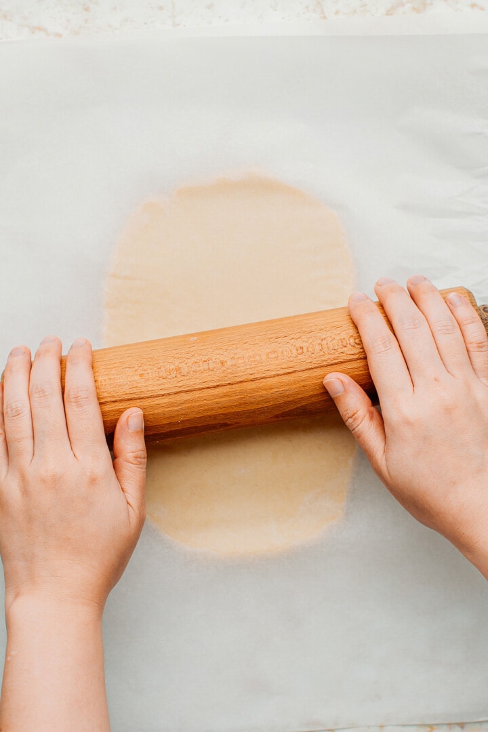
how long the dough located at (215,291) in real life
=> ~9.3 inches.
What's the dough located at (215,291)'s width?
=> ~6.0 inches.
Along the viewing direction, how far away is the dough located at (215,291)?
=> ~20.2 inches.
